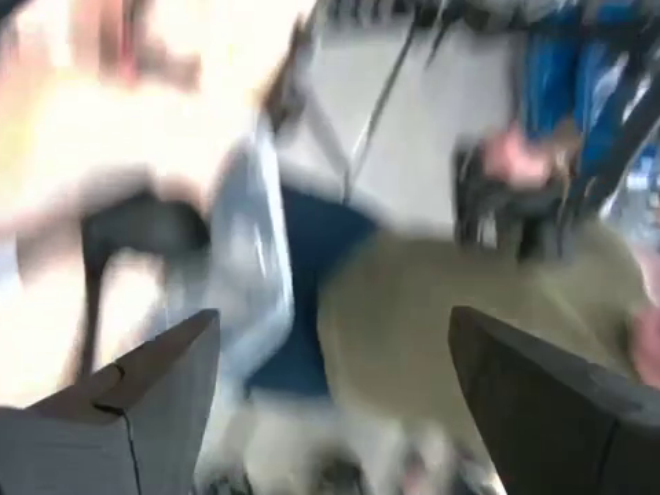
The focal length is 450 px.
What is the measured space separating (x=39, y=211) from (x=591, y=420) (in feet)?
1.273

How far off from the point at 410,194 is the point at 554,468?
11.102 feet

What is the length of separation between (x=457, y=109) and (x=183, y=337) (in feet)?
13.531

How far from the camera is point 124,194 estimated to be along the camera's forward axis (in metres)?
0.394

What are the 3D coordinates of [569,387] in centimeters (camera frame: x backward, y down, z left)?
(-6.9, 2.1, -3.6)

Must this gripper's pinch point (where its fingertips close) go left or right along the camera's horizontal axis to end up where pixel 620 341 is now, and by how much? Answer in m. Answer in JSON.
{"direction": "right", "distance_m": 0.351}

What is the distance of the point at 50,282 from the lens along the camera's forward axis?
14.02 inches

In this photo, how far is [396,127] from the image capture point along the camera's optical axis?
9.726ft

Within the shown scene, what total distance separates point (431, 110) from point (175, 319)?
328.2cm

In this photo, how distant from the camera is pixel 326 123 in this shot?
2267 mm

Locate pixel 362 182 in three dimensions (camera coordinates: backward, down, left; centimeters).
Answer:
(-272.1, -39.5, -19.0)

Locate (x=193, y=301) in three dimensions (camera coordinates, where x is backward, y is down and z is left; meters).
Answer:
(-0.445, 0.055, 0.140)

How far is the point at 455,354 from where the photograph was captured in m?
0.107

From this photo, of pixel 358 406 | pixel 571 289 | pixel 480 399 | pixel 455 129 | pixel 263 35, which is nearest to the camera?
pixel 480 399

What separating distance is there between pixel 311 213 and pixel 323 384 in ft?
0.971

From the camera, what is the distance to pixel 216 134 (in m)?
0.488

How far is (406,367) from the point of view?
25.78 inches

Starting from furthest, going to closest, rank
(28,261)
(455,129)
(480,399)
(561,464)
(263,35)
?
(455,129) > (263,35) > (28,261) > (480,399) > (561,464)

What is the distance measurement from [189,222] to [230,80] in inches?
6.96

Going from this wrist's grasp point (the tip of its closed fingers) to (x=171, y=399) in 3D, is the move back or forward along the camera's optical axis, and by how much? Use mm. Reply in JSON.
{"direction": "back", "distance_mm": 38}

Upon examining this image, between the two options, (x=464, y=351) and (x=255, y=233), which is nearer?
(x=464, y=351)

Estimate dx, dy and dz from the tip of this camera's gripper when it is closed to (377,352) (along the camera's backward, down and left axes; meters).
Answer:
(-0.573, 0.140, -0.068)

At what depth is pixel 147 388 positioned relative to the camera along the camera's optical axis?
0.063m

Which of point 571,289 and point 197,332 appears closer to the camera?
point 197,332

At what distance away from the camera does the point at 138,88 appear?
15.66 inches

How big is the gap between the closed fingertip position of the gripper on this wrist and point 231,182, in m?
0.278

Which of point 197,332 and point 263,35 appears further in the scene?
point 263,35
